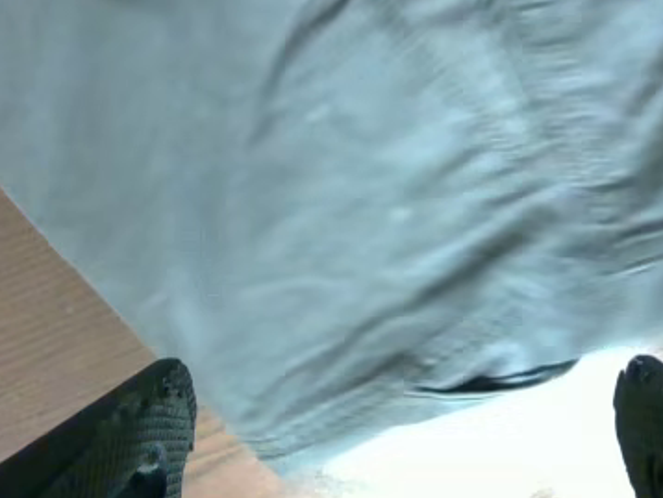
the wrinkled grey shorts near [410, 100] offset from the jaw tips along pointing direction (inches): 6
